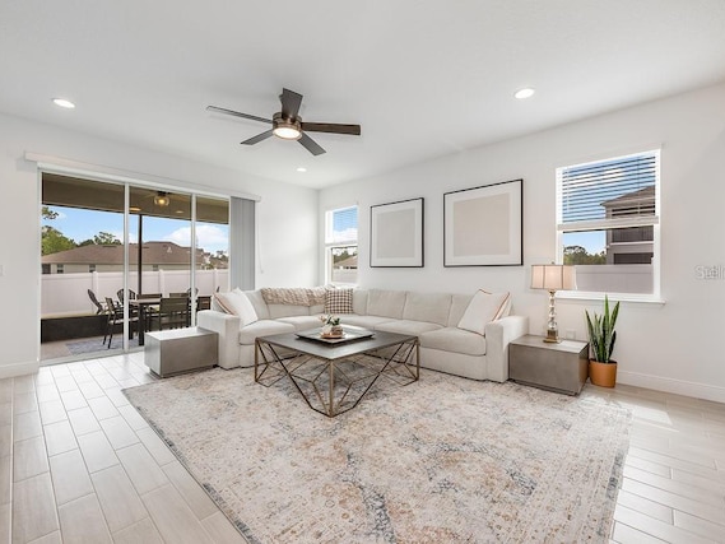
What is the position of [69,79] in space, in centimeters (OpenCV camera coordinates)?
(-249, -164, 292)

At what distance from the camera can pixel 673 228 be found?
10.3 ft

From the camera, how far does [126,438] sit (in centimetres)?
231

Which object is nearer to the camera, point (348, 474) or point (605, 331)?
point (348, 474)

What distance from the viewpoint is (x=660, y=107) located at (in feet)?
10.4

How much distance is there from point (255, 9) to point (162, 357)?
3.19m

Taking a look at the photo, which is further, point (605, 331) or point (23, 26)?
point (605, 331)

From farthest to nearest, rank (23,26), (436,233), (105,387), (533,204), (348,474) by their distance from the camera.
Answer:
(436,233) > (533,204) > (105,387) > (23,26) > (348,474)

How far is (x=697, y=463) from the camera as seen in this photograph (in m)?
2.02

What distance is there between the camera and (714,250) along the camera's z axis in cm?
295

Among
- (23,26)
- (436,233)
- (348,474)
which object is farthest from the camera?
(436,233)

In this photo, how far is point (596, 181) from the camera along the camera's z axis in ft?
11.8

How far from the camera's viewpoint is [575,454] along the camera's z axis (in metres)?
2.11

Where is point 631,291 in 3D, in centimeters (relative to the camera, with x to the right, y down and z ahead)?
(268, 19, 341)

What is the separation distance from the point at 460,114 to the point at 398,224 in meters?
2.11

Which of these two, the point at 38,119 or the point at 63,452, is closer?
the point at 63,452

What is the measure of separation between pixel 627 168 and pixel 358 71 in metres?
2.82

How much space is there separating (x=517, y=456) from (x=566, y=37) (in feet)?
9.11

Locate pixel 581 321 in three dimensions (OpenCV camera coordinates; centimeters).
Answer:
(233, 53, 363)

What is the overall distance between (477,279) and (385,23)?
3151mm

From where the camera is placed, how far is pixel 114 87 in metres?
3.03

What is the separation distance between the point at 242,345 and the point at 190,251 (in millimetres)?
2093

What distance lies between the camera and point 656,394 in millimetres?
3102
